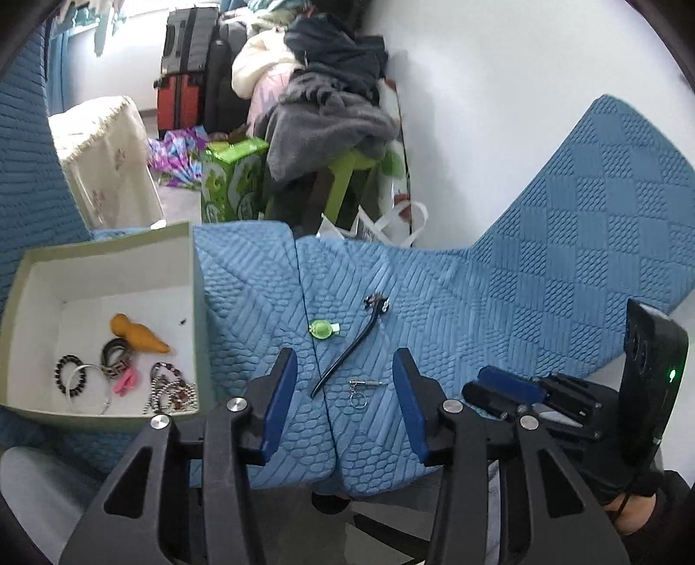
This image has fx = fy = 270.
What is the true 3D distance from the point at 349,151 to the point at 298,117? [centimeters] 16.5 cm
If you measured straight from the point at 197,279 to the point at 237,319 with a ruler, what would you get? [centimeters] 8.5 cm
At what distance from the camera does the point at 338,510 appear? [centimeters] 47.0 cm
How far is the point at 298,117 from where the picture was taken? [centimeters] 57.3 cm
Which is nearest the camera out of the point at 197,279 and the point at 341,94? The point at 197,279
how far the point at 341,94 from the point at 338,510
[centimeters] 103.1 cm
